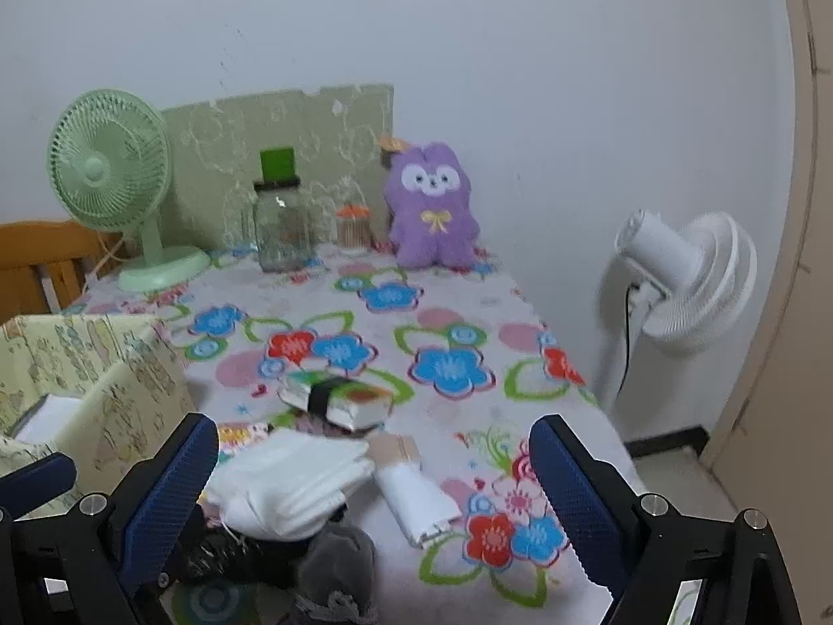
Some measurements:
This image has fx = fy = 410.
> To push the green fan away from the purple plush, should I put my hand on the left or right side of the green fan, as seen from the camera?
Right.
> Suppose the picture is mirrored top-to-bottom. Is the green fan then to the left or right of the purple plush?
Left.
